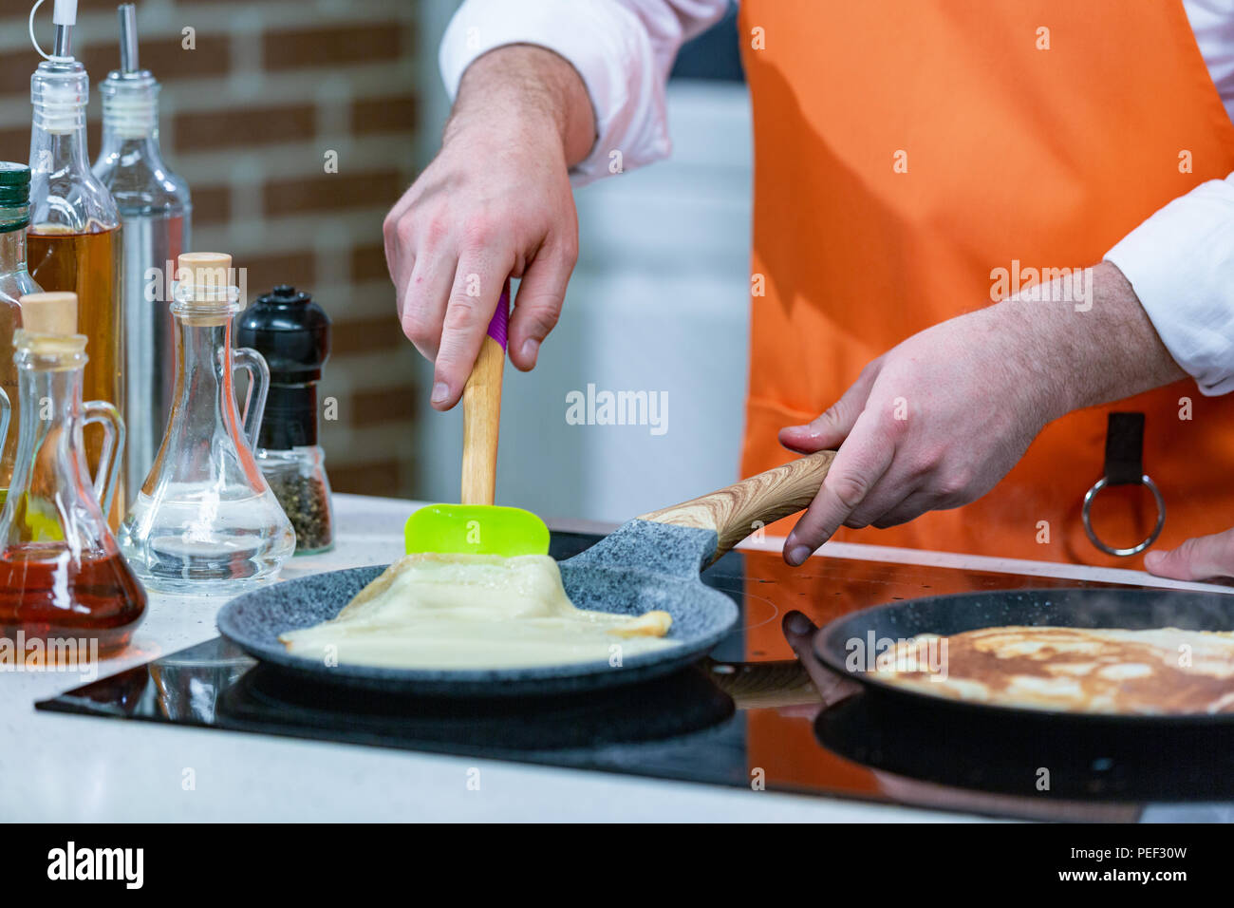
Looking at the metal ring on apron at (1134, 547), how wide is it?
47 millimeters.
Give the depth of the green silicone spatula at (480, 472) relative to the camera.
1197 millimeters.
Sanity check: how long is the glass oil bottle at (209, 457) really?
166 millimeters.
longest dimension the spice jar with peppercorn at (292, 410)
141 millimeters.
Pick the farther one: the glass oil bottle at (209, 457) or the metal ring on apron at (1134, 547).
The metal ring on apron.
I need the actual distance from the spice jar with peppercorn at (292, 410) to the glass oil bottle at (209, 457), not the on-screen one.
98 millimeters.
